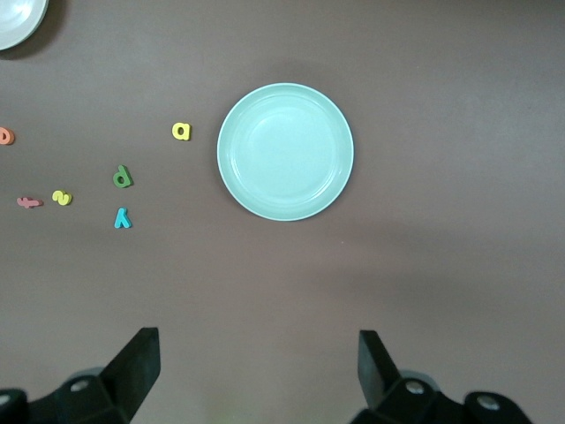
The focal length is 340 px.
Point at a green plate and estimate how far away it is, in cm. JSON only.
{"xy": [285, 153], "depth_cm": 51.3}
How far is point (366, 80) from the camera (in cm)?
49.9
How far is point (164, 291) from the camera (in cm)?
57.5
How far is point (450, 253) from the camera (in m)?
0.557
